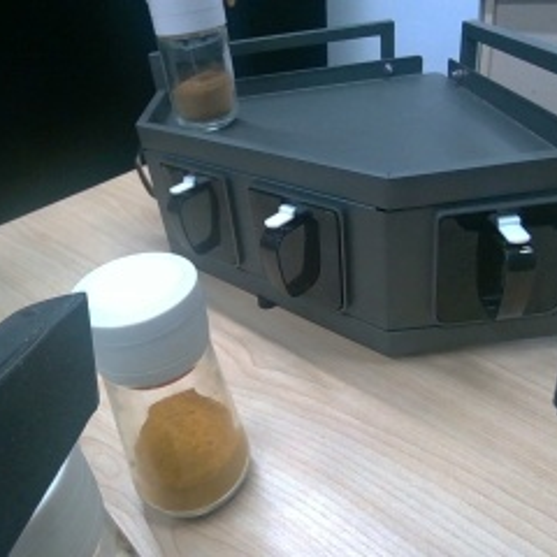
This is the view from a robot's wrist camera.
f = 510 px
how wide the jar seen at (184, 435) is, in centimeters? 4.9
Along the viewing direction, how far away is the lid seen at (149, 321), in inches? 7.6
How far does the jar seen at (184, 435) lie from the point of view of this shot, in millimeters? 229
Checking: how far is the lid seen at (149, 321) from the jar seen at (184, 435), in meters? 0.066
